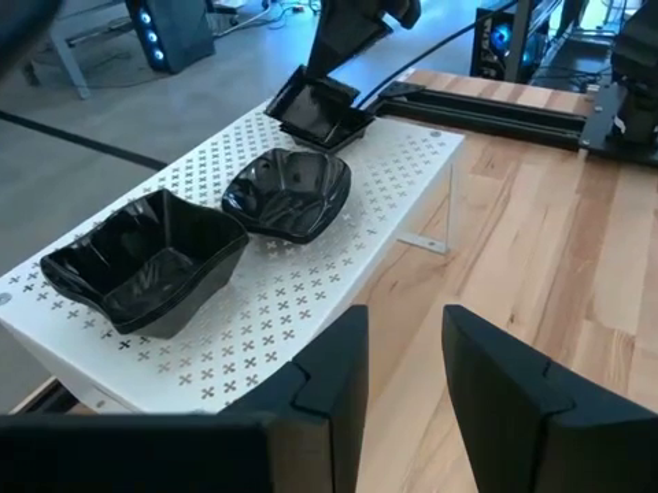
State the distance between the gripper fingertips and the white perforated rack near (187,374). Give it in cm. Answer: The Euclidean distance from the gripper fingertips to the white perforated rack is 16.7 centimeters.
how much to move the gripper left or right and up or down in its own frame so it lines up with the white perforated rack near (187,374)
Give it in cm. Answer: To center the white perforated rack near (187,374) on the tool axis, the gripper moves 10.5 centimeters left and 8.5 centimeters down.
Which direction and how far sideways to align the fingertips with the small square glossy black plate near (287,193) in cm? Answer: Seen from the wrist camera, the small square glossy black plate near (287,193) is offset from the fingertips by 7.1 centimeters left.
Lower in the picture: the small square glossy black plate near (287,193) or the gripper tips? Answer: In the picture, the gripper tips appear lower than the small square glossy black plate near (287,193).
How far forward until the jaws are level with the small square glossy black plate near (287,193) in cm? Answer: The approach-axis offset between the TCP and the small square glossy black plate near (287,193) is 23.0 centimeters.
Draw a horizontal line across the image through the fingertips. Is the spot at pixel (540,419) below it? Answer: Yes.
